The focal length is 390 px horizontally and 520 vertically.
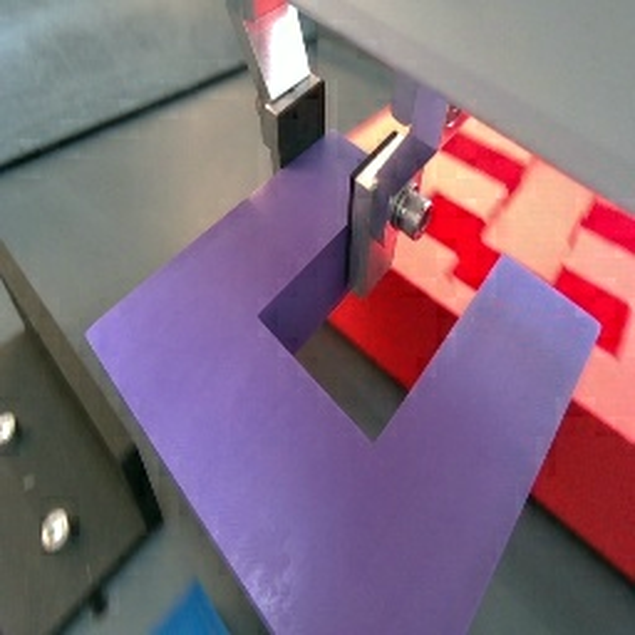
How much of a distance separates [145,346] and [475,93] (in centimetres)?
9.4

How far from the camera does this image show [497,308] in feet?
0.39

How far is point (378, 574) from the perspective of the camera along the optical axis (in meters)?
0.08

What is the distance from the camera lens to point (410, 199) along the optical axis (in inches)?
4.94

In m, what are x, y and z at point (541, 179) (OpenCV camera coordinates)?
(0.155, -0.069, 0.257)

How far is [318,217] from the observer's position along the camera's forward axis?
5.34 inches

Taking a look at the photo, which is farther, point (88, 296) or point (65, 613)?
point (88, 296)

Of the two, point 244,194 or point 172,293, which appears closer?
point 172,293

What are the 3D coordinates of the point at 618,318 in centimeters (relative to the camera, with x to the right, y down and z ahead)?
(14.7, 0.1, 18.3)

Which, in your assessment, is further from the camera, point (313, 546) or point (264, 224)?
point (264, 224)

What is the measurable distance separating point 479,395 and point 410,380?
10.2 cm

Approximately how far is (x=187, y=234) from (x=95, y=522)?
157mm

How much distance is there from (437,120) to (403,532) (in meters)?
0.09

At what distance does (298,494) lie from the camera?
90 millimetres

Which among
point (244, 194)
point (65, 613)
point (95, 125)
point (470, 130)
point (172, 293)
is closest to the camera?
point (172, 293)

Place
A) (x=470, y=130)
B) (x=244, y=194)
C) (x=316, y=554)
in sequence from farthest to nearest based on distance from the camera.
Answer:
(x=244, y=194) > (x=470, y=130) > (x=316, y=554)

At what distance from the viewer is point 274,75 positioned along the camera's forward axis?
0.14 m

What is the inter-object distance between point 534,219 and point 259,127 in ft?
0.81

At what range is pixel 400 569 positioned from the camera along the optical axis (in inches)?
3.28

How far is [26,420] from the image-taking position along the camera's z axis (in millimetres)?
180

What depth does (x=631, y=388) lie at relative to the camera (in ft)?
0.50

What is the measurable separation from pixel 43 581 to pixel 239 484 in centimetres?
11.0

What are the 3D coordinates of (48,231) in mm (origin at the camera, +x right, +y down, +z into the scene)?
(-181, -44, 265)
